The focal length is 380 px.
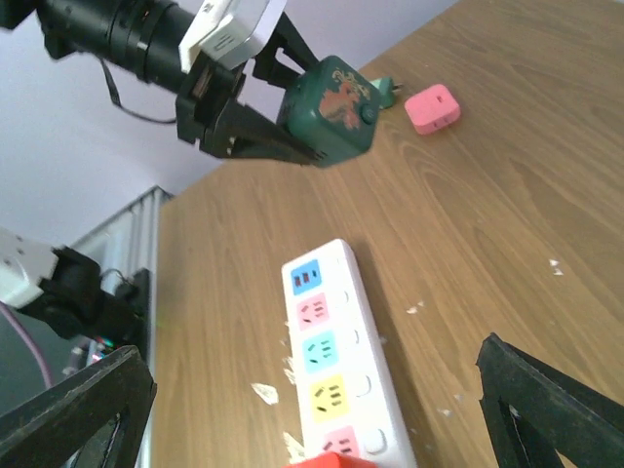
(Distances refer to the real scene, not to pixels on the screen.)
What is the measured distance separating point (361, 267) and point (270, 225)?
6.52 inches

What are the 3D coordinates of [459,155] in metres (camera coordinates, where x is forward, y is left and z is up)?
(0.428, -0.165, 0.090)

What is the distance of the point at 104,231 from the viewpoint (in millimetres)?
772

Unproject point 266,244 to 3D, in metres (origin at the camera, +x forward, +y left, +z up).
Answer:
(0.507, 0.062, -0.012)

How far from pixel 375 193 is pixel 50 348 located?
583mm

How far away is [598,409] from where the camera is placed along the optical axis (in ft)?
0.202

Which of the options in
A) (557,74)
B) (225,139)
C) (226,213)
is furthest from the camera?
(226,213)

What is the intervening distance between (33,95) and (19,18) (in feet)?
1.423

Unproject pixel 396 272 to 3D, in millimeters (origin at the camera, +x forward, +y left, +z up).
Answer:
(384, -83, -37)

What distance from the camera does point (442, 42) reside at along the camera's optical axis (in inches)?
22.22

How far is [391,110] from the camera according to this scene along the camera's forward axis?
1.744 feet

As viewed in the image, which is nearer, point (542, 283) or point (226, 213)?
point (542, 283)

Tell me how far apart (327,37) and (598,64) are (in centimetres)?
39.2

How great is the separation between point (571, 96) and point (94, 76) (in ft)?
2.130

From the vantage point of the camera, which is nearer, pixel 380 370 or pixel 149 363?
pixel 380 370

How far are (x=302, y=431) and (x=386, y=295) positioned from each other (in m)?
0.145

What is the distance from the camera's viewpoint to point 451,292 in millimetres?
344

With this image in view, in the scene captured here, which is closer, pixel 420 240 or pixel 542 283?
pixel 542 283

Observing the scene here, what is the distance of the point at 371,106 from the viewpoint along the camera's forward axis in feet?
0.959

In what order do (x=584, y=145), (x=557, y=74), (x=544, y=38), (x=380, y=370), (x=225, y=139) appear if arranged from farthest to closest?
(x=544, y=38) → (x=557, y=74) → (x=584, y=145) → (x=380, y=370) → (x=225, y=139)

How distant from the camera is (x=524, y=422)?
82 millimetres

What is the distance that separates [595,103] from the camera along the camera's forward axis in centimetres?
37.8

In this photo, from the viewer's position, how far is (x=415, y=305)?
0.354 m
